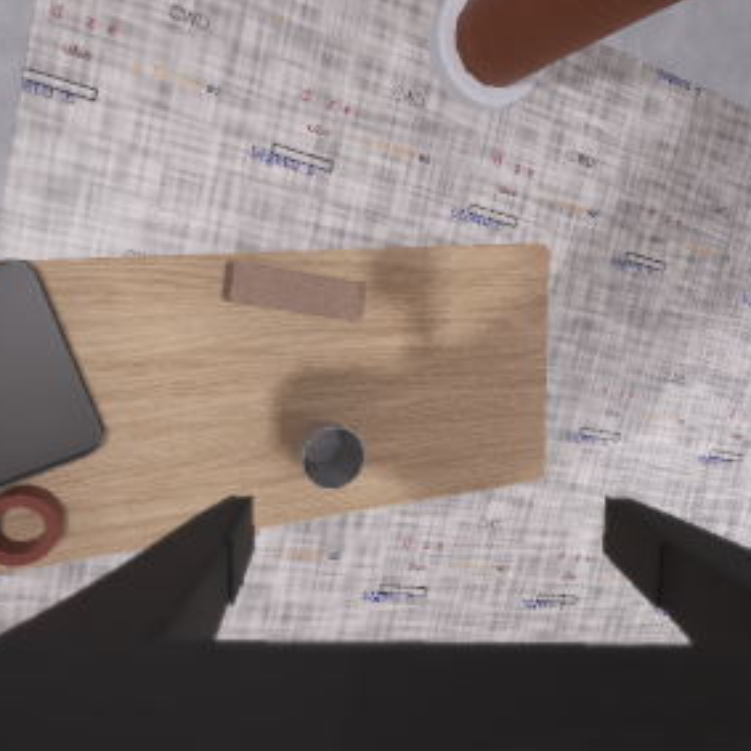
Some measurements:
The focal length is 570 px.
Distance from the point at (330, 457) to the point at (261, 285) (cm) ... 15.3
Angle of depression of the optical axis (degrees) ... 67
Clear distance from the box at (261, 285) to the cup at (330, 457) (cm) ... 7.4
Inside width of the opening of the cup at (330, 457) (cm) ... 4.3
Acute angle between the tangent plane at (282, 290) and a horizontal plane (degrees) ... 0
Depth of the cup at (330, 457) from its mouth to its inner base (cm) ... 4.0
